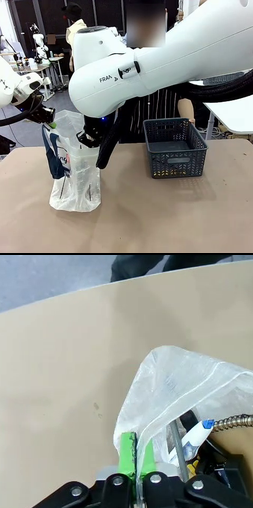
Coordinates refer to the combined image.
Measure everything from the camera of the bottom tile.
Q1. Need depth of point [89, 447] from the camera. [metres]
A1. 0.36 metres

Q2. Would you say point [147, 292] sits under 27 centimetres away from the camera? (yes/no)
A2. No

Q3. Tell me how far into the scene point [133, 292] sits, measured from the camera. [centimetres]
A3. 39 centimetres

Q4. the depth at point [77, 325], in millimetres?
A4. 378 millimetres

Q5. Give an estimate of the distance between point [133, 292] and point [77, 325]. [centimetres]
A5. 10 centimetres

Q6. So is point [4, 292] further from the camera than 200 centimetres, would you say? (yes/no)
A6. No

